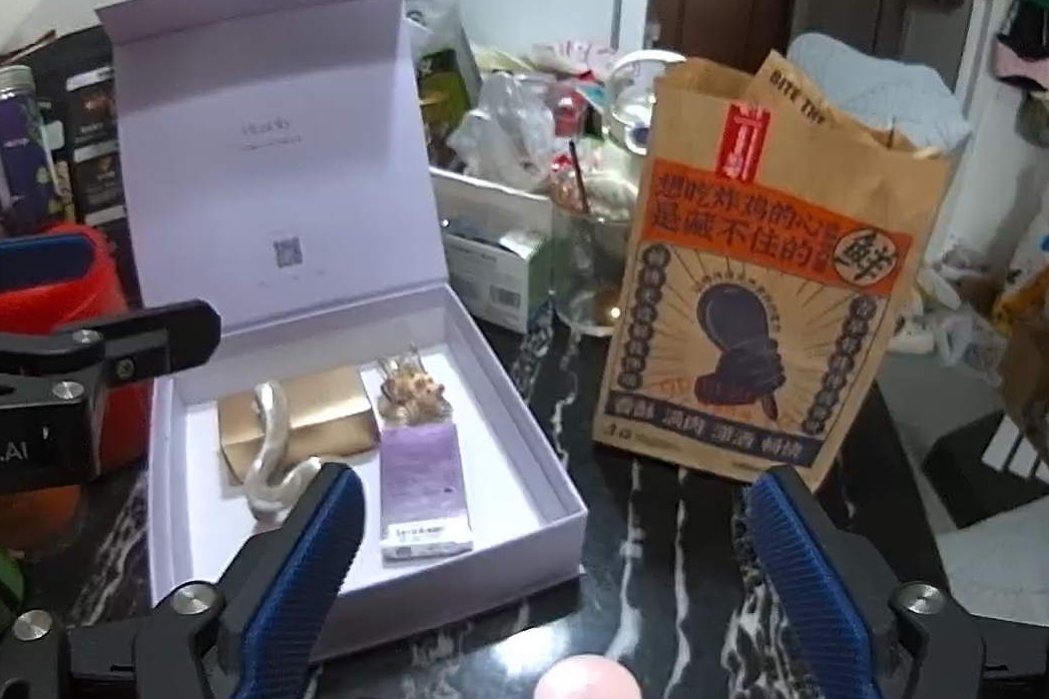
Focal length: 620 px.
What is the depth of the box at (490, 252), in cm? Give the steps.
True size ≈ 11.2 cm
Edge pixels: (489, 322), (492, 183)
Size in pixels = √((492 - 489)² + (322 - 183)²) = 139 px
Depth = focal length × true size / size in pixels = 620 × 11.2 / 139 = 50.0 cm
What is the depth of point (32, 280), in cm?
16.0
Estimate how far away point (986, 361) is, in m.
1.567
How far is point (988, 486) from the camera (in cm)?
107.4
